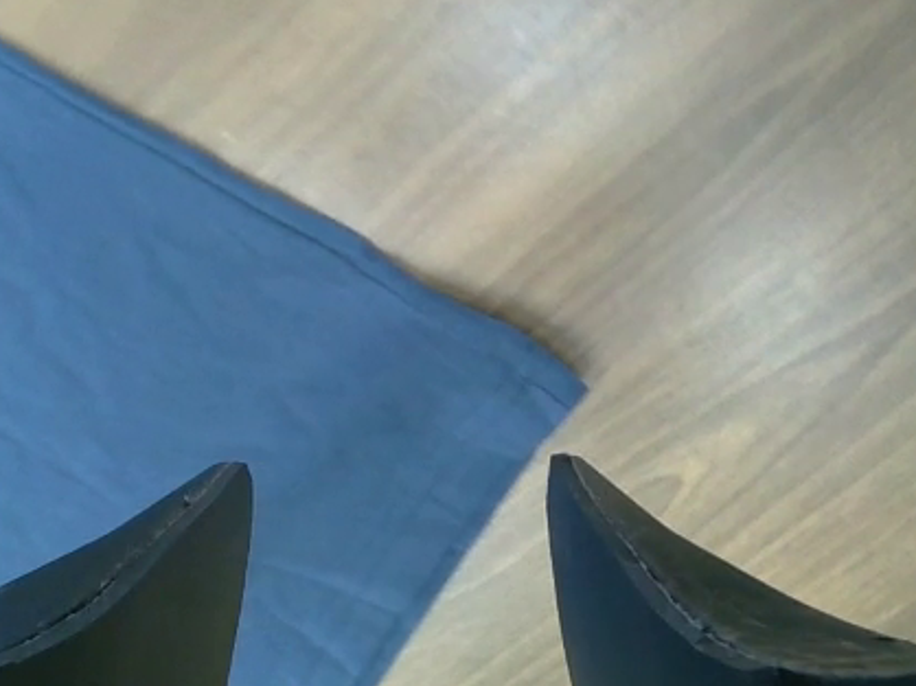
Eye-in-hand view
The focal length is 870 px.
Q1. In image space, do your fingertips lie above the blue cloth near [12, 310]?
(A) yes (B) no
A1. (B)

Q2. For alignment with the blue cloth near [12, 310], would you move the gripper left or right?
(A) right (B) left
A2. (B)

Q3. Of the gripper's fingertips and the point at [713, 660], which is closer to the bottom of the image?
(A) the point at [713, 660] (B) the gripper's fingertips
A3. (A)

